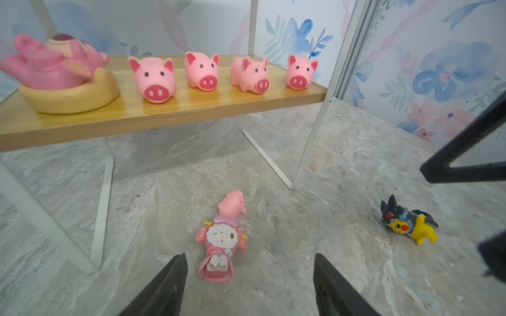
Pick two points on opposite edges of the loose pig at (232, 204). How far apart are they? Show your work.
Actual size ≈ 3.8 cm
Endpoints: (218, 208), (244, 202)
Apparent size = √((244 - 218)² + (208 - 202)²) = 27 px
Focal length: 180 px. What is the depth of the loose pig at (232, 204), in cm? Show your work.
Depth = focal length · actual size / apparent size = 180 · 3.8 / 27 = 25.3 cm
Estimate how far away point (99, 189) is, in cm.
27.9
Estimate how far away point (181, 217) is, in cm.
25.4
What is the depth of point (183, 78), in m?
0.203
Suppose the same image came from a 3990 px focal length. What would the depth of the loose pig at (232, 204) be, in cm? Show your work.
Depth = focal length · actual size / apparent size = 3990 · 3.8 / 27 = 561.6 cm
